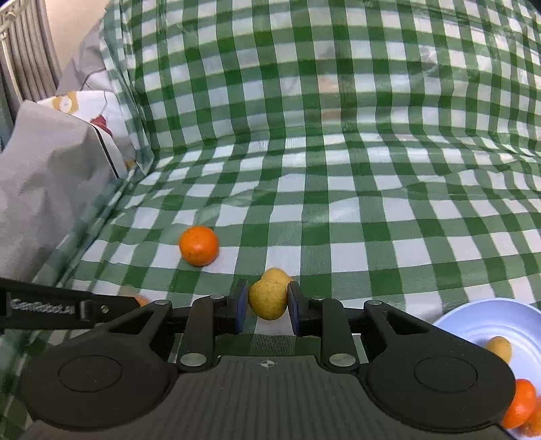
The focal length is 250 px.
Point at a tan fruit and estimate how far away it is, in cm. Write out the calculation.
Location: (267, 297)
Edge pixels: (267, 280), (267, 320)
Size in the image = 320 - 280 = 40 px
Real size ~ 2.2 cm
Distance = focal length * real size / size in the image = 250 * 2.2 / 40 = 13.8 cm
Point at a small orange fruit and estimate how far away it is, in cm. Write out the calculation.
Location: (198, 242)
Edge pixels: (194, 226), (204, 265)
Size in the image = sqrt((204 - 194)**2 + (265 - 226)**2) = 40 px
Real size ~ 3.9 cm
Distance = focal length * real size / size in the image = 250 * 3.9 / 40 = 24.4 cm
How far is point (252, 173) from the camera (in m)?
0.354
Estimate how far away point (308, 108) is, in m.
0.388
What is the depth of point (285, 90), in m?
0.377
